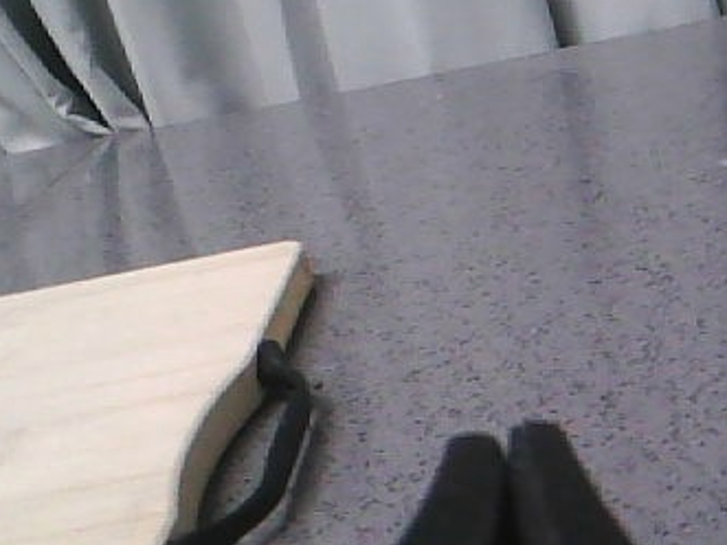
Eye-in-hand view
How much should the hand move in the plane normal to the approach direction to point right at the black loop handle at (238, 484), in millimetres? Shift 78 millimetres to the left and 112 millimetres down.
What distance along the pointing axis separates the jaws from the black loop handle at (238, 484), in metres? Something like 0.168 metres.
